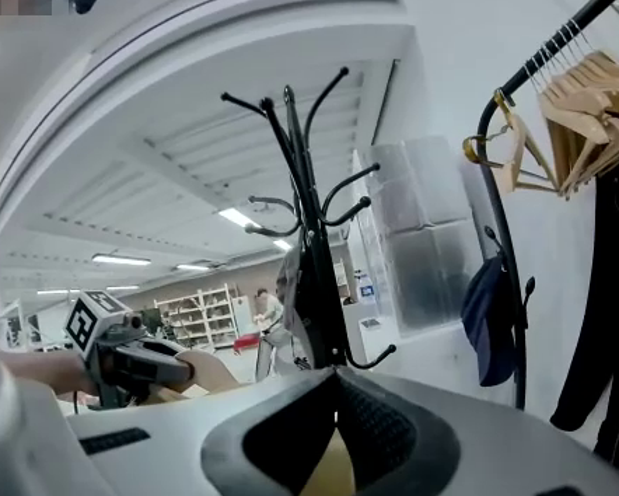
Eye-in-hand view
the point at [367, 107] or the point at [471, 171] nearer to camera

point at [471, 171]

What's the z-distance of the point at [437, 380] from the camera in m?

0.517

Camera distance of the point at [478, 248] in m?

0.591

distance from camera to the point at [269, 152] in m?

2.127

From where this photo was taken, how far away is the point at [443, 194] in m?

0.634

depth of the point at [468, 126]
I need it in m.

0.605

